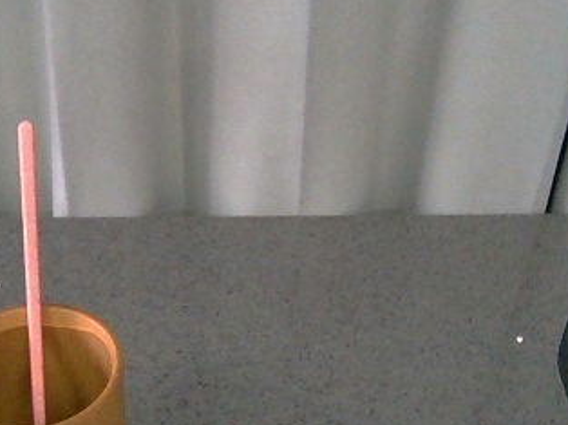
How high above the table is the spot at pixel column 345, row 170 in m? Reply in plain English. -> Relative to the table, the height of the spot at pixel column 345, row 170 is 0.043 meters.
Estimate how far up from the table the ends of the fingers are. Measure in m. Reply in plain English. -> The tool tip's height over the table is 0.289 meters.
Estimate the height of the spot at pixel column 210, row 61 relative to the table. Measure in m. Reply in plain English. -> The spot at pixel column 210, row 61 is 0.141 meters above the table.
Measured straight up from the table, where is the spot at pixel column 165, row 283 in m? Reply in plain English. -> The spot at pixel column 165, row 283 is 0.000 meters above the table.
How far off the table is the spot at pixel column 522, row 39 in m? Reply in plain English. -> The spot at pixel column 522, row 39 is 0.165 meters above the table.
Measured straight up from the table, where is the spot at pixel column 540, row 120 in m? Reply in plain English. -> Measured up from the table, the spot at pixel column 540, row 120 is at 0.092 meters.
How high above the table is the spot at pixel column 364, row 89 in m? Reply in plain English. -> The spot at pixel column 364, row 89 is 0.120 meters above the table.
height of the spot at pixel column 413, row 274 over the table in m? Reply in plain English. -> The spot at pixel column 413, row 274 is 0.000 meters above the table.
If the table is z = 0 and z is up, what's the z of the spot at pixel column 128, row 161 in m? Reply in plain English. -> Relative to the table, the height of the spot at pixel column 128, row 161 is 0.053 meters.
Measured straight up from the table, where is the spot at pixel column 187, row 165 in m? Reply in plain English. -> Relative to the table, the height of the spot at pixel column 187, row 165 is 0.035 meters.
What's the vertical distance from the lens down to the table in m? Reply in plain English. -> The camera is 0.358 meters above the table.
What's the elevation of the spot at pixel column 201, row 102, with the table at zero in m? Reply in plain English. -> The spot at pixel column 201, row 102 is 0.101 meters above the table.
